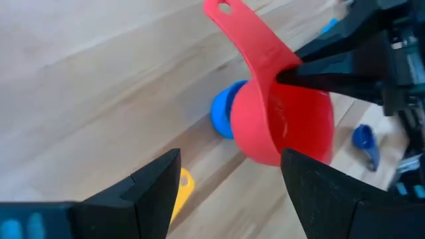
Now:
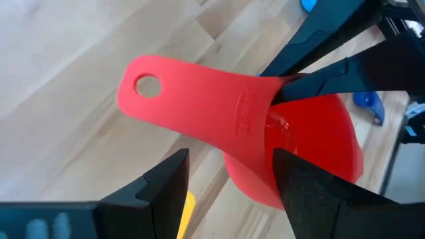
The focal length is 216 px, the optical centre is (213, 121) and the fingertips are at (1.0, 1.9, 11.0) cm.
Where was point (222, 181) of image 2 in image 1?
[222, 176]
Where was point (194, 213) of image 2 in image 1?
[189, 200]
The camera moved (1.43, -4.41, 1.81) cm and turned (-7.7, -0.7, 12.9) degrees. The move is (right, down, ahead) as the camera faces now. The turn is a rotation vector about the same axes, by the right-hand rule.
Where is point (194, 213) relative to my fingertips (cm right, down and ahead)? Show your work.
Same point in image 1: (189, 200)
Lens distortion: small
Corrected for the turn = (189, 200) rotated by (7.7, 0.7, -12.9) degrees = (207, 172)
Disparity in y = 172 - 213 = -41 px
Pixels from centre = 172 - 121 = 51 px
Depth = (focal length * move down - pixels from centre * move ahead) / disparity = (216 * (-4.41) - 51 * 1.81) / (-41) = (-952.56 - 92.31) / (-41) = -1044.87 / (-41) = 25.5 cm
Right of the camera = (x - centre x) * depth / focal length = (194 - 213) * 25.5 / 216 = -2.2 cm
Down from the camera = (y - centre y) * depth / focal length = (213 - 121) * 25.5 / 216 = 10.9 cm
Offset = (right, down, depth) - fingertips = (-2.2, 10.9, 25.5) - (1.0, 1.9, 11.0) = (-3.2, 9.0, 14.5) cm
Would the fingertips close on that exact spot? no
